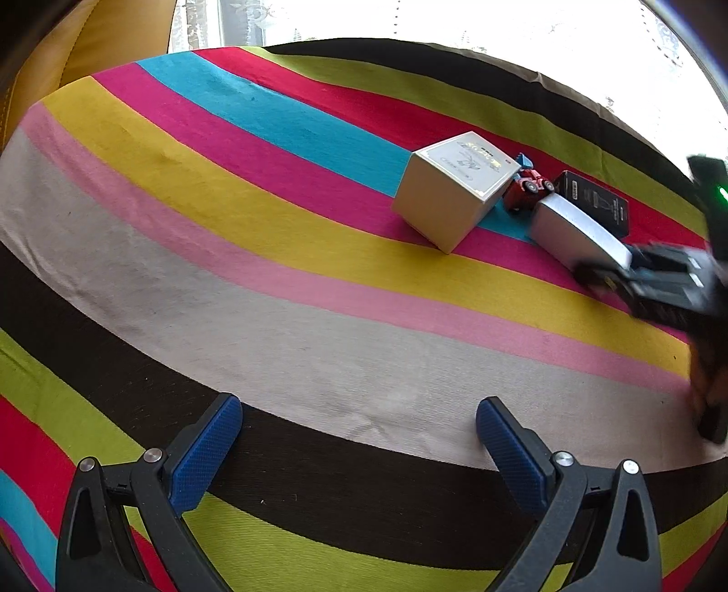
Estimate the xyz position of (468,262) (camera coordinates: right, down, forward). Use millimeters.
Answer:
(73, -32, 175)

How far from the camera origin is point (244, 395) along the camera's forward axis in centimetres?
11.8

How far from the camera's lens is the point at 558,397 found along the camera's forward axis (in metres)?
0.12

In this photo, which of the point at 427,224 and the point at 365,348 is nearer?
the point at 365,348

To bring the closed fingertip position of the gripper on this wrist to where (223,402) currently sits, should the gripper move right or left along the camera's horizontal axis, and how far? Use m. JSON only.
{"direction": "left", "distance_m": 0.053}

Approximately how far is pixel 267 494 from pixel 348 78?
1.159ft

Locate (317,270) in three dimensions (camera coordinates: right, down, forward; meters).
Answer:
(-0.024, -0.024, 0.165)

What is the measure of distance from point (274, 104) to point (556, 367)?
293mm

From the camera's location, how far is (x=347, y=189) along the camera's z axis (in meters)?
0.20

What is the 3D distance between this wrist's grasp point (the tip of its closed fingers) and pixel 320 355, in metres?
0.02

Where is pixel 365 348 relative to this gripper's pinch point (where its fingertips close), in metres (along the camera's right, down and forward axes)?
(0.004, -0.017, 0.006)

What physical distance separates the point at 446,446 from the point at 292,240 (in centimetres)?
14.6

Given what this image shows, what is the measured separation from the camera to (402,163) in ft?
0.71

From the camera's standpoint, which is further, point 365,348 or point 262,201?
point 262,201

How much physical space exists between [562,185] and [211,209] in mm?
285

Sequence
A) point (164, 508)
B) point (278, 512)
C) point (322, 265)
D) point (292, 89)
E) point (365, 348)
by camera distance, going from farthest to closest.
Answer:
point (292, 89), point (322, 265), point (365, 348), point (278, 512), point (164, 508)

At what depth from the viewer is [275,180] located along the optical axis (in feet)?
0.59

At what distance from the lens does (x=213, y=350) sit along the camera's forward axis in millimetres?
130

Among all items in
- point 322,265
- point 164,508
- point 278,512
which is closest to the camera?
point 164,508

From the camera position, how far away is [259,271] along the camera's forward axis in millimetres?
160

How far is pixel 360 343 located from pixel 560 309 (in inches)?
5.33

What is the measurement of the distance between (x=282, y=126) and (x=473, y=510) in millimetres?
280

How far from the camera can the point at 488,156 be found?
16.6 centimetres

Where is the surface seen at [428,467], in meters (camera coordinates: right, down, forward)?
(0.029, 0.065, 0.102)

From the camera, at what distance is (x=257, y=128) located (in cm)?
18.2

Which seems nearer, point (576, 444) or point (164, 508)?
point (164, 508)

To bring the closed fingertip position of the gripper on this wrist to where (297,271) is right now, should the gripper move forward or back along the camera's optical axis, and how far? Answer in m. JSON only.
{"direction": "forward", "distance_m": 0.032}
